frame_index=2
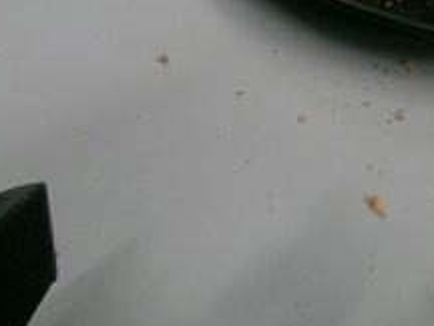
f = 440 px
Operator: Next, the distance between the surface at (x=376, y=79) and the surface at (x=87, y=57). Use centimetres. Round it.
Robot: ~11 cm
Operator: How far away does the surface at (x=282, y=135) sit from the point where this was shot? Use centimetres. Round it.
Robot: Close to 15 cm.
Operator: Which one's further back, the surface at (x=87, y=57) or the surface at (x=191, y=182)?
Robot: The surface at (x=87, y=57), by depth.
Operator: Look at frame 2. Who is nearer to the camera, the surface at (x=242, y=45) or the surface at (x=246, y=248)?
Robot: That would be the surface at (x=246, y=248).
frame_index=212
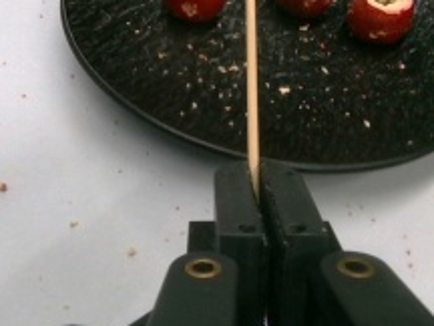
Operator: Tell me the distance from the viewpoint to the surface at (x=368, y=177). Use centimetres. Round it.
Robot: Maybe 19 cm.
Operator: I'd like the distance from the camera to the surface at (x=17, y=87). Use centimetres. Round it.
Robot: About 19 cm from the camera.
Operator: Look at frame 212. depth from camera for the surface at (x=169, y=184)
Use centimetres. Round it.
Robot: Maybe 17 cm.
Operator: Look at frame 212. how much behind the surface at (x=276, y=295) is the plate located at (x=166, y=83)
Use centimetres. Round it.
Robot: The plate located at (x=166, y=83) sits 10 cm further back.
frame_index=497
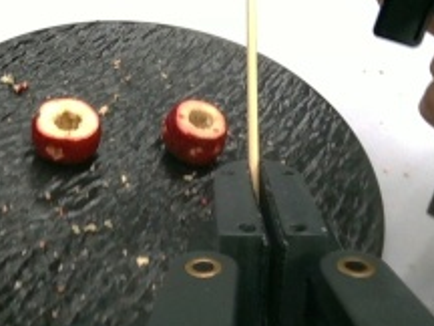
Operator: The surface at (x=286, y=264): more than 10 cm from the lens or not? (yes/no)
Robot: No.
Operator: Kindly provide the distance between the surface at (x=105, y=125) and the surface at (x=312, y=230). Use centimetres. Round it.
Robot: Looks like 16 cm.
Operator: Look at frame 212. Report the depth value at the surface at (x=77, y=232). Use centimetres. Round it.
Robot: 16 cm or so.
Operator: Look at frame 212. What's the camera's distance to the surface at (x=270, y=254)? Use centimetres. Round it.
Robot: The camera is 8 cm from the surface at (x=270, y=254).
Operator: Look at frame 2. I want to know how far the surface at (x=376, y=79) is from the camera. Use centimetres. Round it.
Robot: Its depth is about 17 cm.
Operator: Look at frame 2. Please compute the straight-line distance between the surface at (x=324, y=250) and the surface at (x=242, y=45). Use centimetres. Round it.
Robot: About 9 cm, straight-line.
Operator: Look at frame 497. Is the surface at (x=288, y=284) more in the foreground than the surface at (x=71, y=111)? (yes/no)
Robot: Yes.
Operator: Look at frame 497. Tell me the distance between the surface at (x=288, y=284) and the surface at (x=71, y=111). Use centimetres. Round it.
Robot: It's about 15 cm.
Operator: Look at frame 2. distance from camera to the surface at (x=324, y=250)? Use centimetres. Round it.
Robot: Around 13 cm.
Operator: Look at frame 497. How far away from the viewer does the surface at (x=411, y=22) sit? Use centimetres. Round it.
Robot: Roughly 16 cm.
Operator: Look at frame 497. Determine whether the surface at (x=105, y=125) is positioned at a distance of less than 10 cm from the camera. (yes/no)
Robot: No.
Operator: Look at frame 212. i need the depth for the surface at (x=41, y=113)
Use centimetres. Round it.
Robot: I'd say 19 cm.
